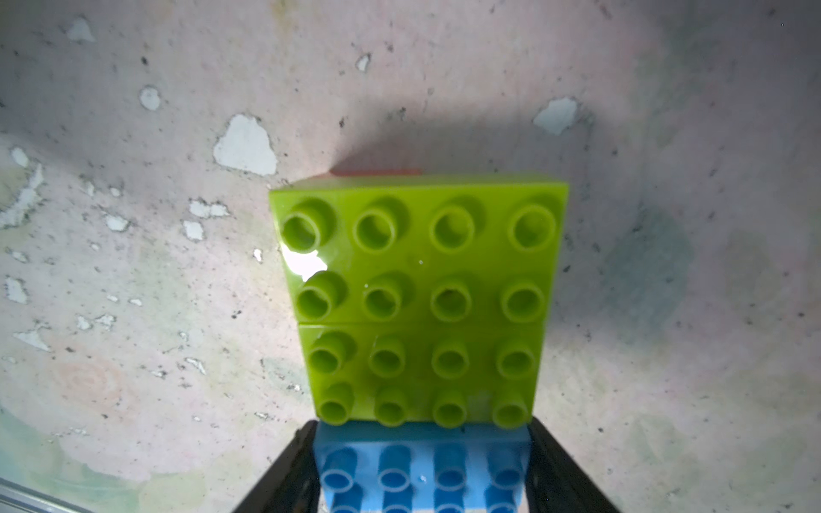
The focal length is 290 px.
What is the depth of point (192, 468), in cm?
15.9
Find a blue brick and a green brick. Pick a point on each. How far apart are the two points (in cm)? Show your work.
Blue brick: pixel (417, 465), depth ~ 8.2 cm
Green brick: pixel (449, 375), depth ~ 7.3 cm
Offset in the image plane ~ 2.9 cm
Depth offset = 8.2 - 7.3 = 0.9 cm
Straight-line distance = sqrt(offset in the image plane**2 + depth offset**2) = sqrt(2.9**2 + 0.9**2) = 3.0 cm
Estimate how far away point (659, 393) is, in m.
0.123
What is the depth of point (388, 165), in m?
0.097
